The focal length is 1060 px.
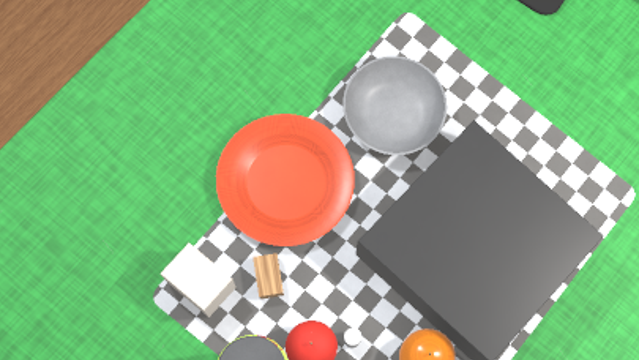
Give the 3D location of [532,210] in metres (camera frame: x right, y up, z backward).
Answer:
(0.274, -0.039, -1.346)

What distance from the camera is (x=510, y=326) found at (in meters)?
1.307

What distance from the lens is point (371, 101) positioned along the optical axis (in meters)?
1.473

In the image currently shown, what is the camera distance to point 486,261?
132.9 centimetres

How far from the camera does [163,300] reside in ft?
4.608

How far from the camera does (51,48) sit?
2403 mm

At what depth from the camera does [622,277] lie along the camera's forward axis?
4.627 ft

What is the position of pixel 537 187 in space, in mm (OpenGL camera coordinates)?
(281, -9, -1355)

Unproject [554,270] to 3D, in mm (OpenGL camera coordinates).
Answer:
(299, -115, -1325)

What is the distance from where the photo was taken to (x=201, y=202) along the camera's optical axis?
1440mm

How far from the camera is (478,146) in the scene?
4.494 ft

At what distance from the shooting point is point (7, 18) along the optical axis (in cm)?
242.2
